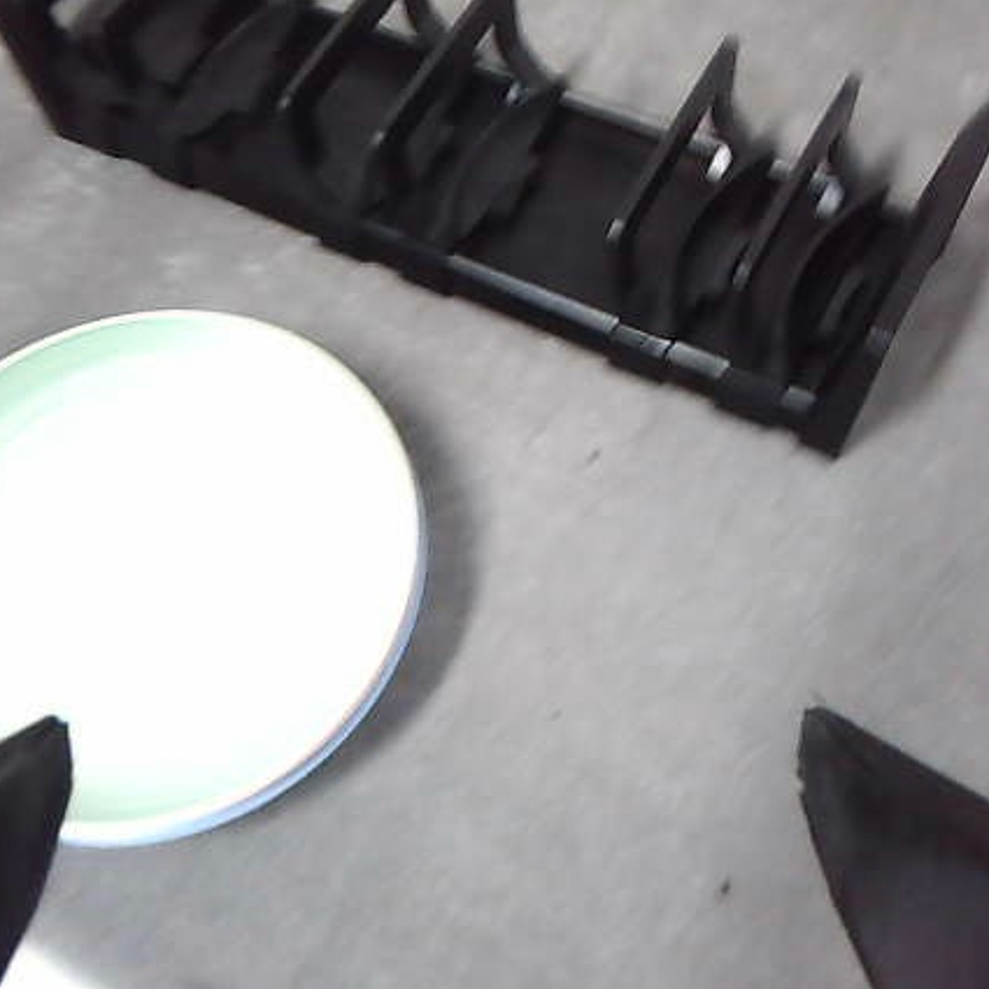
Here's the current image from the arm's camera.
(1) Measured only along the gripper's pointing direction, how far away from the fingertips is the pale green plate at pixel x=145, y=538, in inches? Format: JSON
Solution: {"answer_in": 10.6}
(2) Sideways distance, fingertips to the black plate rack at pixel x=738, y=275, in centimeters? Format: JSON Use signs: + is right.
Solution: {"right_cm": 10.3}
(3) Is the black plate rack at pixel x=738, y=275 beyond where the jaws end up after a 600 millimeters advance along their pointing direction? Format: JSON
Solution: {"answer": false}
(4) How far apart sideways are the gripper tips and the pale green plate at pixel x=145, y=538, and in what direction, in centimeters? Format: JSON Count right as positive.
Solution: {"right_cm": -11.3}
